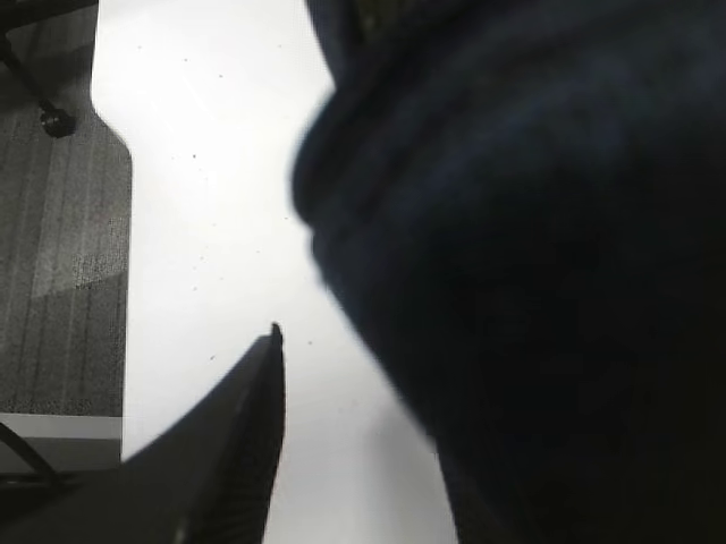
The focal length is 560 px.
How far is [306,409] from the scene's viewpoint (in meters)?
0.183

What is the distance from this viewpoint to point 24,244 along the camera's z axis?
1.328 metres

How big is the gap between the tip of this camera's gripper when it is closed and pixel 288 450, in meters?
0.072

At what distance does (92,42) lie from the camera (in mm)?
1698

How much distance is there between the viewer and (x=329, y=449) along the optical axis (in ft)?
0.574

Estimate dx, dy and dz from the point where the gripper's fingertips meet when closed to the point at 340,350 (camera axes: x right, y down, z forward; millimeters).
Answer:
(-7, 9, 70)

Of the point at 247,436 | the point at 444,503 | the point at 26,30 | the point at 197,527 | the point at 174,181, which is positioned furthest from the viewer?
the point at 26,30

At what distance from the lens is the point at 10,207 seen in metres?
1.410

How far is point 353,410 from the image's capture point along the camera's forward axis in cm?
18.0

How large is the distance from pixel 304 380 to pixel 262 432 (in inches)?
3.53

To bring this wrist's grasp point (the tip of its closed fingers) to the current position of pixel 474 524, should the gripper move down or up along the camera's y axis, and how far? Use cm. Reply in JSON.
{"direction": "down", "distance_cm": 2.1}

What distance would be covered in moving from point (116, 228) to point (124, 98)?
1089mm

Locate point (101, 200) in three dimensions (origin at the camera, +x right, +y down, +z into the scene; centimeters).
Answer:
(-63.5, -12.3, 134.6)

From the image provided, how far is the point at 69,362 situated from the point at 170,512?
1.217m

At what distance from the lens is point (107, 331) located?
1.138 meters

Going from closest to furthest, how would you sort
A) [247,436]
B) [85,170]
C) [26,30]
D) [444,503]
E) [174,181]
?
[247,436], [444,503], [174,181], [85,170], [26,30]

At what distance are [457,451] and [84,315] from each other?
1.232 m

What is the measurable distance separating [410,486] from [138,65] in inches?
10.15

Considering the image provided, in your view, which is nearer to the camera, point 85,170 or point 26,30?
point 85,170

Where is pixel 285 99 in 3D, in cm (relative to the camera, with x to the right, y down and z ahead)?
(-3.8, -7.2, 26.4)

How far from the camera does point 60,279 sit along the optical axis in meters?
1.243

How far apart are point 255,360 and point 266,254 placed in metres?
0.122

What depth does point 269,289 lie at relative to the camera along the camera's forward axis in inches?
8.30

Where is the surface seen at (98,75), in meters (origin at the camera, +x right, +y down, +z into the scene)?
(-0.146, -0.096, 0.306)

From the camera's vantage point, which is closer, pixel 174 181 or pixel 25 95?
pixel 174 181

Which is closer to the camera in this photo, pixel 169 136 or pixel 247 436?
pixel 247 436

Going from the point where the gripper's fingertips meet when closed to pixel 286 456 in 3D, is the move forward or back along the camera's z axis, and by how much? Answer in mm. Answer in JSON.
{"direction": "forward", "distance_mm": 56}
